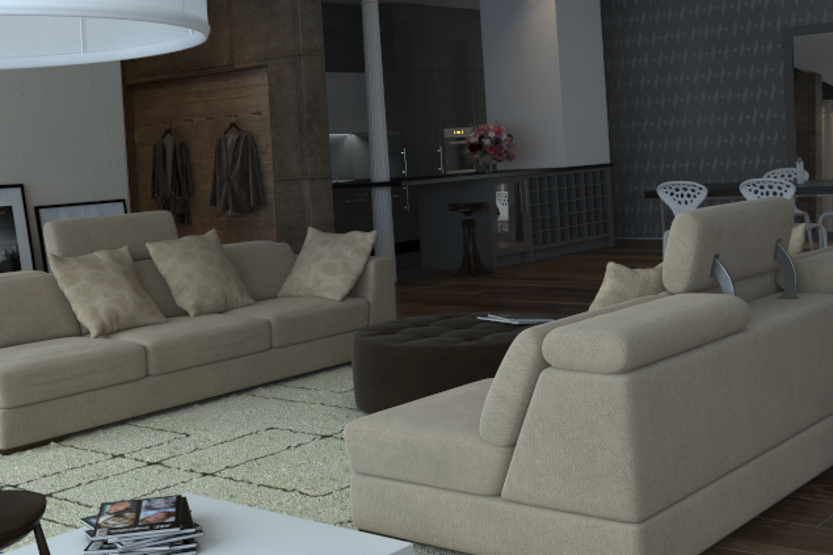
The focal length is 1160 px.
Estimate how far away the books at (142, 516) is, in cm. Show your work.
Endpoints: (95, 521), (190, 513)
Physical span ≈ 25.2 cm
Span in the image = √((190 − 95)² + (521 − 513)²) = 95 px
Depth = focal length × physical span ÷ span in the image = 1160 × 25.2 ÷ 95 = 307.7 cm
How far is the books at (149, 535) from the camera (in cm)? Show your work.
Endpoints: (85, 532), (203, 532)
Physical span ≈ 31.4 cm
Span in the image = 203 − 85 = 118 px
Depth = focal length × physical span ÷ span in the image = 1160 × 31.4 ÷ 118 = 308.7 cm
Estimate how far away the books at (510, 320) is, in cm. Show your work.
Endpoints: (476, 317), (550, 321)
Physical span ≈ 34.8 cm
Span in the image = √((550 − 476)² + (321 − 317)²) = 74 px
Depth = focal length × physical span ÷ span in the image = 1160 × 34.8 ÷ 74 = 545.5 cm
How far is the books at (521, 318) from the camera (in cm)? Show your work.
Endpoints: (480, 317), (552, 320)
Physical span ≈ 34.1 cm
Span in the image = √((552 − 480)² + (320 − 317)²) = 72 px
Depth = focal length × physical span ÷ span in the image = 1160 × 34.1 ÷ 72 = 549.4 cm
